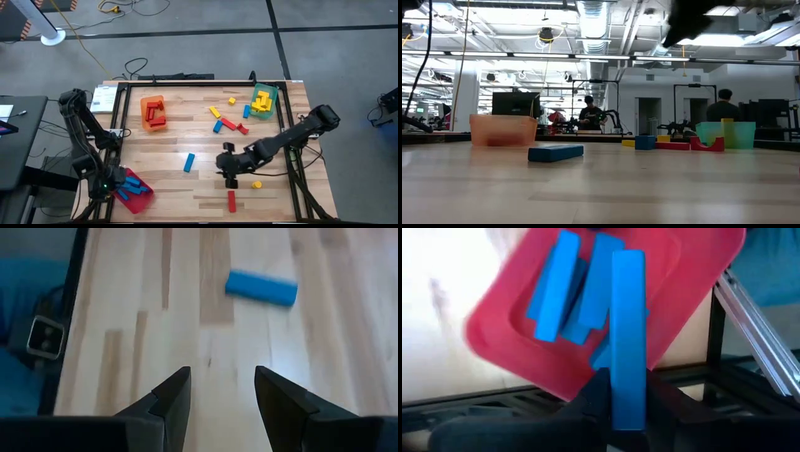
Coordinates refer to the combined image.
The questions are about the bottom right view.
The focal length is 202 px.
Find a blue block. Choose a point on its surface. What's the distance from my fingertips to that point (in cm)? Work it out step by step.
Where the fingertips would meet: pixel (621, 377), depth ≈ 11.0 cm
Blue block: pixel (627, 334), depth ≈ 8.3 cm
Forward = object depth − fingertip depth = 8.3 − 11.0 = -2.7 cm
Right of the fingertips ≈ 0.0 cm
Down from the fingertips ≈ -2.2 cm
Straight-line distance = √(forward² + right² + down²) = √((-2.7)² + 0.0² + (-2.2)²) = 3.5 cm
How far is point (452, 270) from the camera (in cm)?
16.7
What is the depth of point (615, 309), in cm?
8.4
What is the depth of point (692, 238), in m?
0.189
